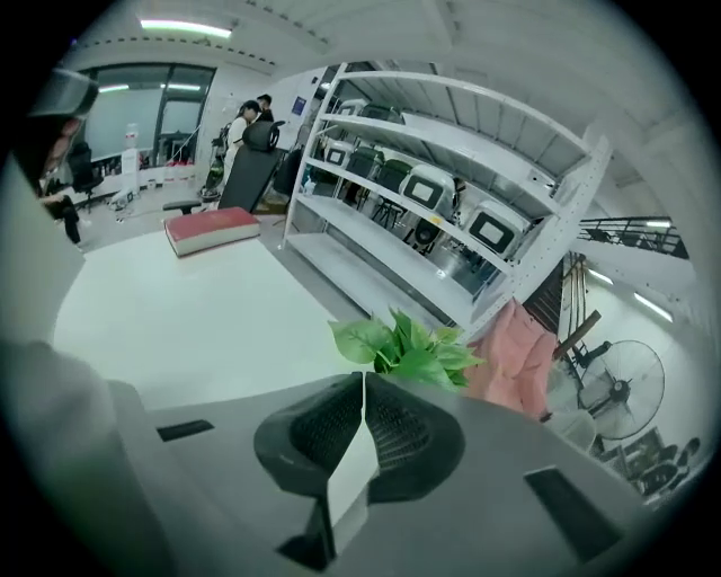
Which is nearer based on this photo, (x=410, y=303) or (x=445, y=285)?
(x=445, y=285)

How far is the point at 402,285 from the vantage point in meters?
1.878

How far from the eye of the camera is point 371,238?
140.4cm

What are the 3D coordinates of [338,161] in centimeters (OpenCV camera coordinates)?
(-22.9, -117.0, 133.3)

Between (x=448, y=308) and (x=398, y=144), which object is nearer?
(x=448, y=308)

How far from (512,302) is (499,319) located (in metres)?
0.188

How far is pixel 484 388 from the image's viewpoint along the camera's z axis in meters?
0.796

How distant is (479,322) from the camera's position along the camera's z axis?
92.7 cm

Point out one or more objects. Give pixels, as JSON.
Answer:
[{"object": "leaves", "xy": [408, 349]}]

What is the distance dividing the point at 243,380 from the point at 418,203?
111.7cm

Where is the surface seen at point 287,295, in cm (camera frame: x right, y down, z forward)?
(-18.1, 1.6, 38.5)

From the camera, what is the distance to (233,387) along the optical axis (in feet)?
0.653

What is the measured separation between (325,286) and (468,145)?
5.294 ft

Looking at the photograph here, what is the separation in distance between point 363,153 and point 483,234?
111.5cm

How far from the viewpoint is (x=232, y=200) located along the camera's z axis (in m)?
0.745

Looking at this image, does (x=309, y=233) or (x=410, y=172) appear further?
(x=309, y=233)

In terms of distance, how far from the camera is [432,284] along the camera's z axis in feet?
3.964

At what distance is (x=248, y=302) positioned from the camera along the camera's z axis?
32.3 cm
